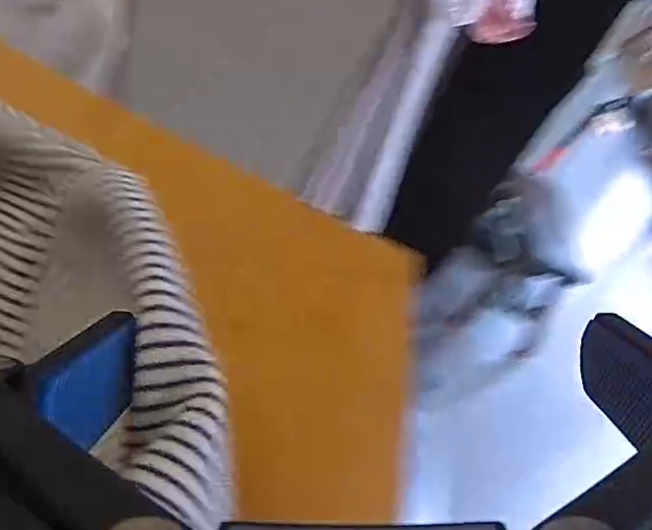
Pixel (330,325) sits 325 mm from the camera.
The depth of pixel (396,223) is 1328 mm.
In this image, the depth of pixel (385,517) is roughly 259 mm.
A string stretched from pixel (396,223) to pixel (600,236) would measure 1033 mm.
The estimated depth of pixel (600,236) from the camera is 2093 mm.
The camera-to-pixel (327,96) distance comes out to 632 mm.
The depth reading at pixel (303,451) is 264 mm.
